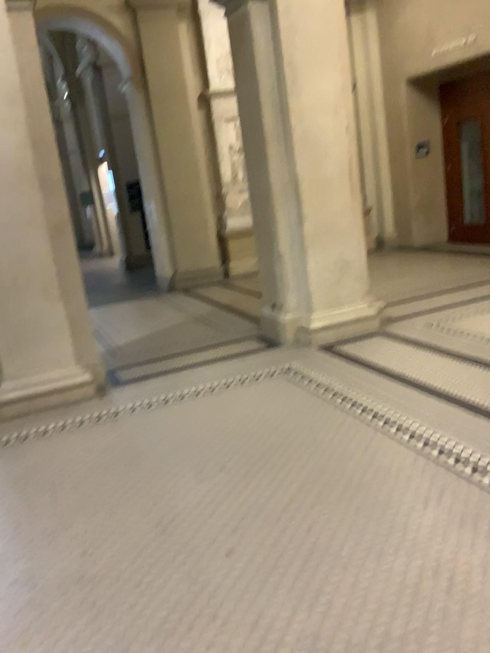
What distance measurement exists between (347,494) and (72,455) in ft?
5.94

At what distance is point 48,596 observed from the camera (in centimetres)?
258

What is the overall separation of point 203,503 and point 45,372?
2239mm

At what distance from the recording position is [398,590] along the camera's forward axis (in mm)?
2328

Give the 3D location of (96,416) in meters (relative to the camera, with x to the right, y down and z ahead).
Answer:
(-1.06, 0.64, 4.57)

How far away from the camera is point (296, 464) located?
3.43 meters

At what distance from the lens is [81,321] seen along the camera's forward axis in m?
4.97

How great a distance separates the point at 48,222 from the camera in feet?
15.8

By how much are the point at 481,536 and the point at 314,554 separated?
0.68 metres

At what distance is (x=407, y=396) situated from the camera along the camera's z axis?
13.9 feet

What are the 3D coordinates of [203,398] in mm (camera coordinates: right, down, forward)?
(-301, 528, 4666)

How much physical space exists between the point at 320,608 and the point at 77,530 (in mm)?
1313

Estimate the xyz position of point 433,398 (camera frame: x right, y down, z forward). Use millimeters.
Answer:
(1216, 465, 4109)

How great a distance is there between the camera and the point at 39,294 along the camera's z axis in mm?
4837

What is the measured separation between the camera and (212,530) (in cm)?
288

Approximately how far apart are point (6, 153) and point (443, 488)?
3671mm

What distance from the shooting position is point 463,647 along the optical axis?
2.02 meters

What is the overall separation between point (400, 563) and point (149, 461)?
5.59 feet
